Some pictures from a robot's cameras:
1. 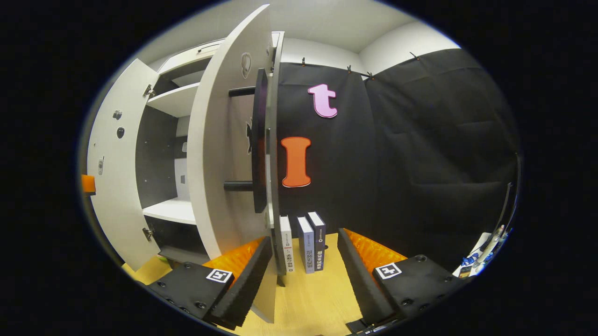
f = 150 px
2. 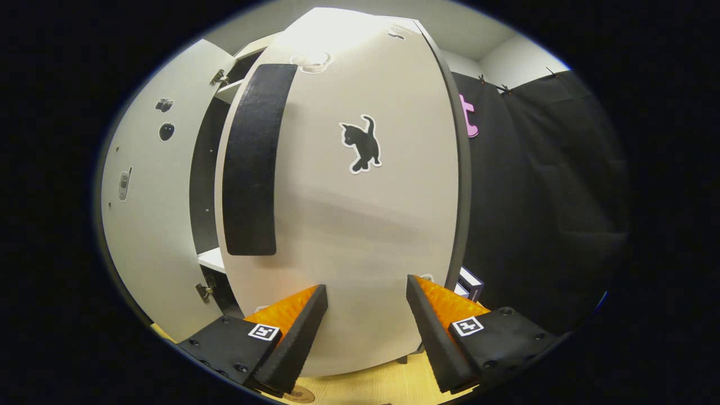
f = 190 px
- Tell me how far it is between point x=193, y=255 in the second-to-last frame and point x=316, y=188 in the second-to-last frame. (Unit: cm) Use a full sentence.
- The estimated distance from point x=316, y=188 in the second-to-last frame to point x=193, y=255 in the second-to-last frame is 74.5 centimetres.
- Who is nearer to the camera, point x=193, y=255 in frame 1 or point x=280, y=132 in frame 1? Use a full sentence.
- Of point x=193, y=255 in frame 1 and point x=280, y=132 in frame 1, the lower depth value goes to point x=193, y=255 in frame 1.
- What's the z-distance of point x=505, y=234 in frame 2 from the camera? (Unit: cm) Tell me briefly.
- The scene depth at point x=505, y=234 in frame 2 is 65.7 centimetres.
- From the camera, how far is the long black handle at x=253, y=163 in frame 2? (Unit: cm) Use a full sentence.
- The depth of the long black handle at x=253, y=163 in frame 2 is 10.4 centimetres.
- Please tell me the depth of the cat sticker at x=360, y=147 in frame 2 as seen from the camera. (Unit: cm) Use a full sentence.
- The estimated depth of the cat sticker at x=360, y=147 in frame 2 from the camera is 14.7 centimetres.
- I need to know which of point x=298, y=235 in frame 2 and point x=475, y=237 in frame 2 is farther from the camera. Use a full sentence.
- Of point x=298, y=235 in frame 2 and point x=475, y=237 in frame 2, the more distant from the viewpoint is point x=475, y=237 in frame 2.
